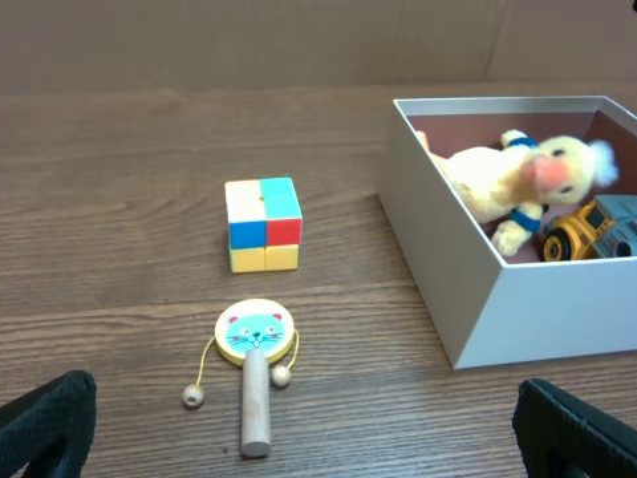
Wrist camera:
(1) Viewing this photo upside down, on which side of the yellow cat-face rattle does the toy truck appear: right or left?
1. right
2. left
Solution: 2.
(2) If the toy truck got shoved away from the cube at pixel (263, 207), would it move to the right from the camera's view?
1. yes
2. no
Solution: 1.
